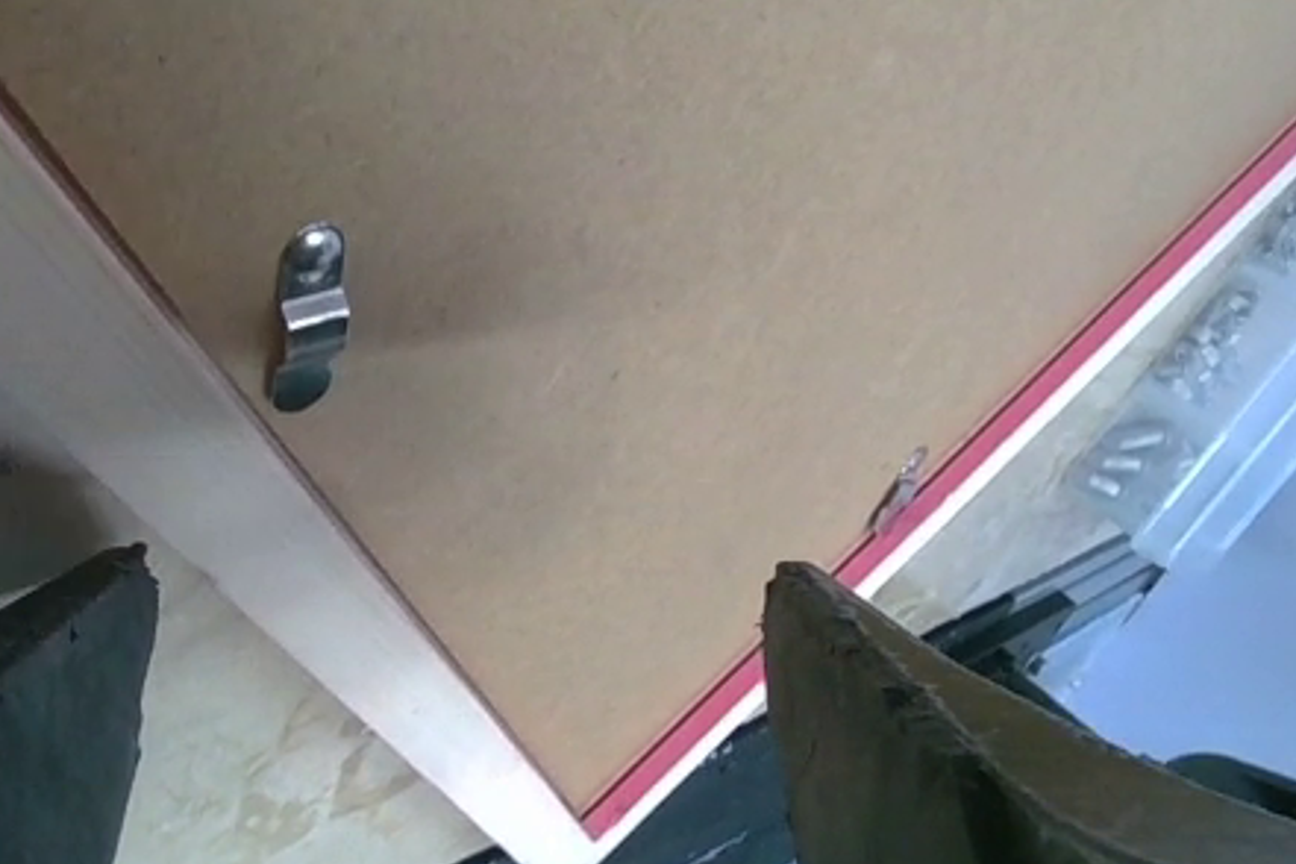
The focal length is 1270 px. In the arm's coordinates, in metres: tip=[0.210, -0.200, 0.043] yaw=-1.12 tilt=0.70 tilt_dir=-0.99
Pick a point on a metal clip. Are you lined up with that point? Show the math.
Metal clip: at (307, 318)
Spot straight below the gripper: (336, 454)
Gap right in the picture ≈ -0.002 m
Gap up in the picture ≈ 0.024 m
Picture right, in the arm's axes = (cos(yaw), sin(yaw)) = (cos(-1.12), sin(-1.12)) = (0.436, -0.900)
Picture up, in the arm's axes = (-sin(yaw), cos(yaw)) = (0.900, 0.436)
Move = gap right × picture right + gap up × picture up = -0.002 × (0.436, -0.900) + 0.024 × (0.900, 0.436) = (0.021, 0.012) m
Target = tip + move = (0.210, -0.200) + (0.021, 0.012) = (0.231, -0.188) m
Distance to move = √(0.021² + 0.012²) = 0.024 m
Lined up (within 0.02 m)? 0.024 ≥ 0.02, so no
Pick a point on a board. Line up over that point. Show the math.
Board: at (736, 10)
Spot straight below the gripper: (336, 454)
Gap right in the picture ≈ 0.065 m
Gap up in the picture ≈ 0.041 m
Picture right, in the arm's axes = (cos(yaw), sin(yaw)) = (cos(-1.12), sin(-1.12)) = (0.436, -0.900)
Picture up, in the arm's axes = (-sin(yaw), cos(yaw)) = (0.900, 0.436)
Move = gap right × picture right + gap up × picture up = 0.065 × (0.436, -0.900) + 0.041 × (0.900, 0.436) = (0.065, -0.041) m
Target = tip + move = (0.210, -0.200) + (0.065, -0.041) = (0.275, -0.241) m
Distance to move = √(0.065² + (-0.041)²) = 0.077 m
Already lined up (within 0.02 m)? 0.077 ≥ 0.02, so no
